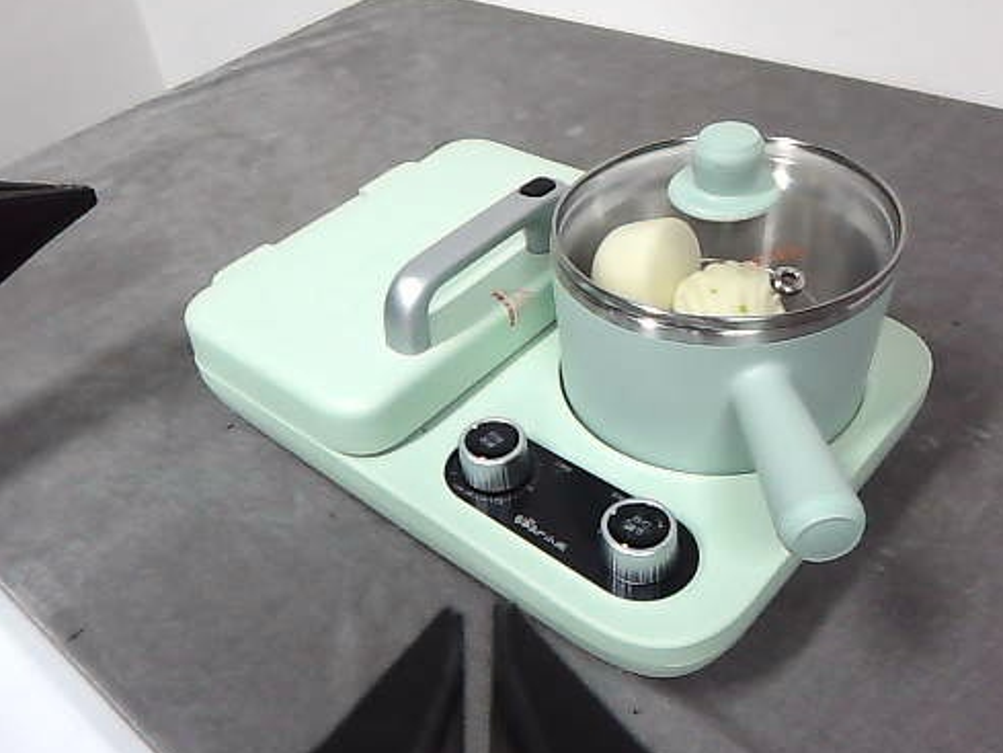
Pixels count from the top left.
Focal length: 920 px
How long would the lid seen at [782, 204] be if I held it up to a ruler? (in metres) 0.155 m
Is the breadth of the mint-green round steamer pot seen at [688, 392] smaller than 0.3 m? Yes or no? Yes
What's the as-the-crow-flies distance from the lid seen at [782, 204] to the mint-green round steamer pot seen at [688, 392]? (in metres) 0.111 m
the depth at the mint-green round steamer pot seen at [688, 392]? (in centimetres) 40.3 cm
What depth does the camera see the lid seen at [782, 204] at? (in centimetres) 44.0 cm
